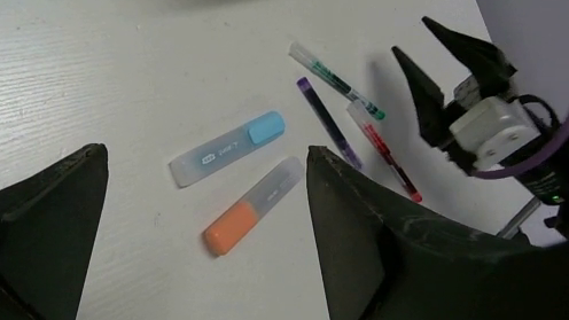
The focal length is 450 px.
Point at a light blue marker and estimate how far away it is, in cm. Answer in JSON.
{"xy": [204, 160], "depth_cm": 35.7}
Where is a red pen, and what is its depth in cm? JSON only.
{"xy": [363, 119], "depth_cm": 49.2}
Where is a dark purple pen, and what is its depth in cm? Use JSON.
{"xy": [304, 85], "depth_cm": 44.8}
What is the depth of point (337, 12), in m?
0.52
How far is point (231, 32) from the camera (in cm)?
41.8
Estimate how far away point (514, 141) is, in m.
0.36
